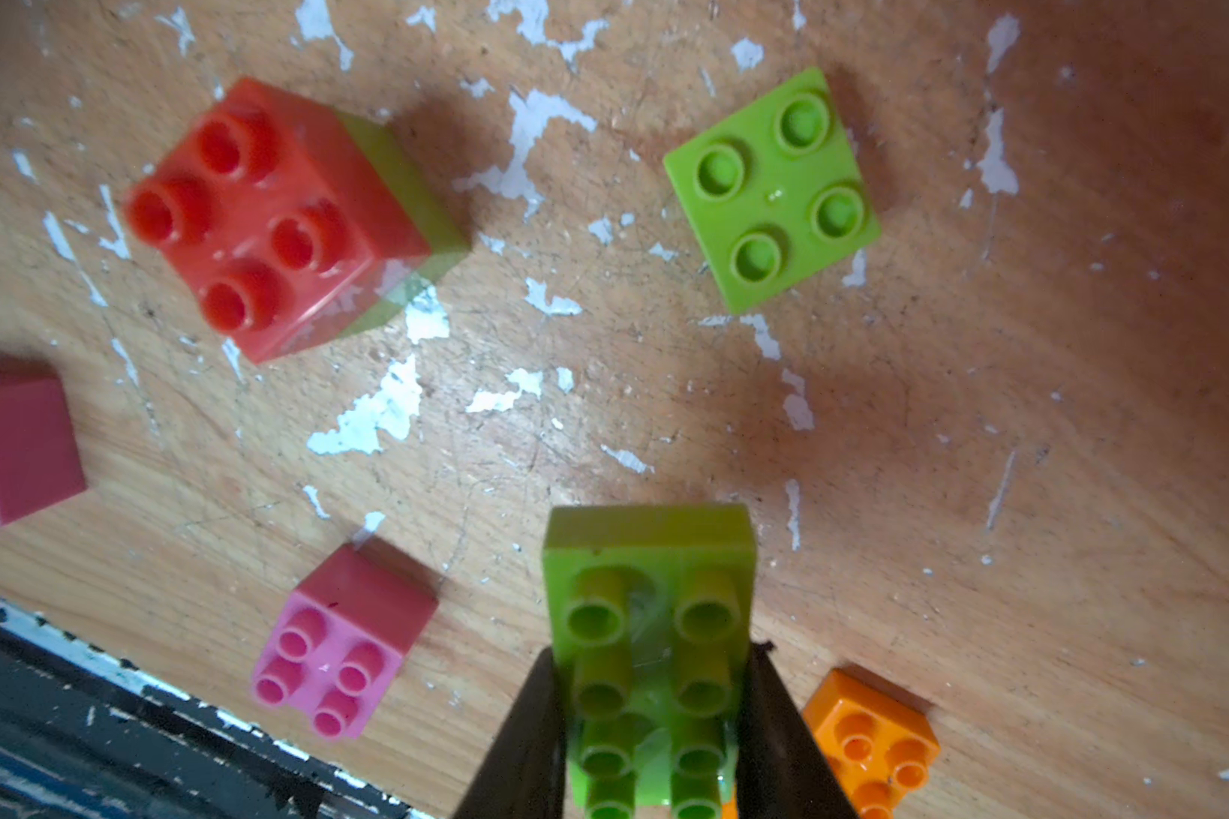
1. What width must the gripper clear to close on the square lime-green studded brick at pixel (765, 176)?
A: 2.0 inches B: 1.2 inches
B: 1.2 inches
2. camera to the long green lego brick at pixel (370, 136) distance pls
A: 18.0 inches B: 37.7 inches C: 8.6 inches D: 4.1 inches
D: 4.1 inches
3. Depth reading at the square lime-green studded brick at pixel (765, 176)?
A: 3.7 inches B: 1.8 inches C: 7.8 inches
A: 3.7 inches
